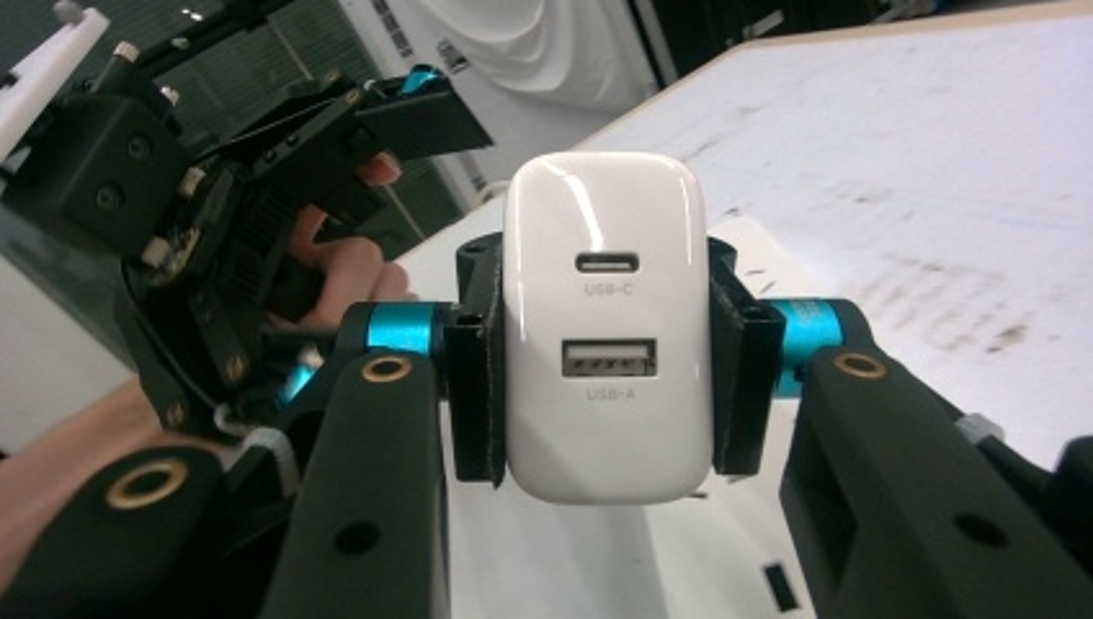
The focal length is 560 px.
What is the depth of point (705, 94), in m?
0.572
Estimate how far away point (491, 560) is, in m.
0.223
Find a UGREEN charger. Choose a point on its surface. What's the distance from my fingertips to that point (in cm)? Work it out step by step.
Where the fingertips would meet: at (590, 341), depth ≈ 11.2 cm
UGREEN charger: at (609, 398), depth ≈ 9.4 cm
Ahead = object depth − fingertip depth = 9.4 − 11.2 = -1.8 cm
Right of the fingertips ≈ 0.2 cm
Down from the fingertips ≈ 0.9 cm
Distance = √(ahead² + right² + down²) = √((-1.8)² + 0.2² + 0.9²) = 2.0 cm
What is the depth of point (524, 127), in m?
1.842
